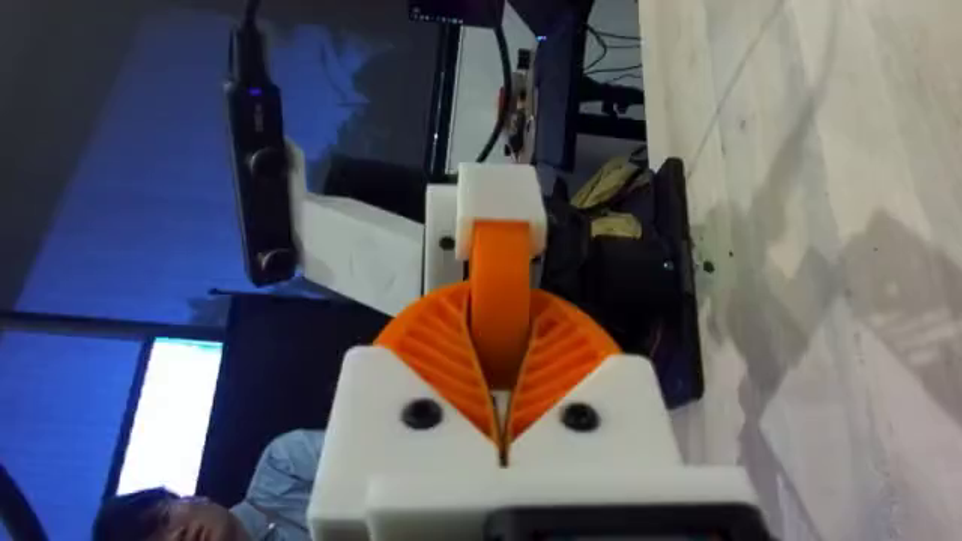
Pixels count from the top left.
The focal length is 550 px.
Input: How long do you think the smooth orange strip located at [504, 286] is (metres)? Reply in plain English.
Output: The maximum extent of the smooth orange strip located at [504, 286] is roughly 0.055 meters.
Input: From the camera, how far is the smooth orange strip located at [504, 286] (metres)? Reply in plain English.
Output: The distance between the lens and the smooth orange strip located at [504, 286] is 0.176 meters.
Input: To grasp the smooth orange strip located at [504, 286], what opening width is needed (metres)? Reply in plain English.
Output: The physical width of the smooth orange strip located at [504, 286] comes out to 0.020 meters.
